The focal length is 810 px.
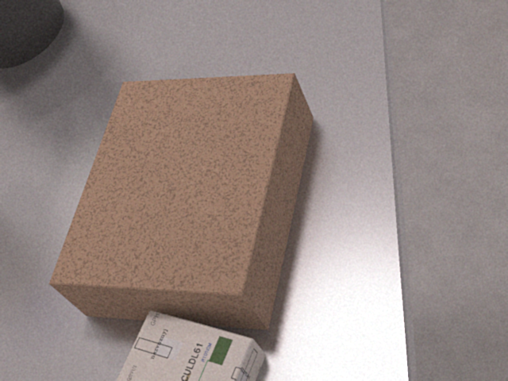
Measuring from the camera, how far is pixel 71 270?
528 millimetres

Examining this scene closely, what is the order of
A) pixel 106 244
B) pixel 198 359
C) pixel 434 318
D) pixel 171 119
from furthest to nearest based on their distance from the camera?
pixel 434 318, pixel 171 119, pixel 106 244, pixel 198 359

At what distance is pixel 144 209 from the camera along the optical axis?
0.536 m

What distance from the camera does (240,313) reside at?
0.502 metres

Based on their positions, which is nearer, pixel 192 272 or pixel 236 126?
pixel 192 272

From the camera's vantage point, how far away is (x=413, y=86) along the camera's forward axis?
1683 millimetres

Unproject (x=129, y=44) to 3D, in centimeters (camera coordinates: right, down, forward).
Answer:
(-11.0, -12.9, 71.5)

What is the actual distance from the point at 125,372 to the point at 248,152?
0.162m

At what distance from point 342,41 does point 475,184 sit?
94.7 centimetres

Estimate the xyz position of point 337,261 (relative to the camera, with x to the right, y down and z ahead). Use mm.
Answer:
(55, 47, 529)

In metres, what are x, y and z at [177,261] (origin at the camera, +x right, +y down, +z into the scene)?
(-0.048, 0.044, 0.505)

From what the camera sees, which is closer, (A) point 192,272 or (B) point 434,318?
(A) point 192,272

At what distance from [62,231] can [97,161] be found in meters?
0.078

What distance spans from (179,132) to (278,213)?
93mm

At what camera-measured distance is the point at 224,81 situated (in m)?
0.578

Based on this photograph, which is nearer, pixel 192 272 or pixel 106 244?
pixel 192 272

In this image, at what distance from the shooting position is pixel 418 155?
1586mm

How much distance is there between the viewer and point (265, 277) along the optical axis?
51.2 centimetres

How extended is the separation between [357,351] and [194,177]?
155mm

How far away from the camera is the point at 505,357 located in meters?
1.319

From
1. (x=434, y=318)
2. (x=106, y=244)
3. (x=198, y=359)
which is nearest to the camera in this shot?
(x=198, y=359)

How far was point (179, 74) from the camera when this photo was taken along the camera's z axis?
674mm

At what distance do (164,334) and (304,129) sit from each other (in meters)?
0.178
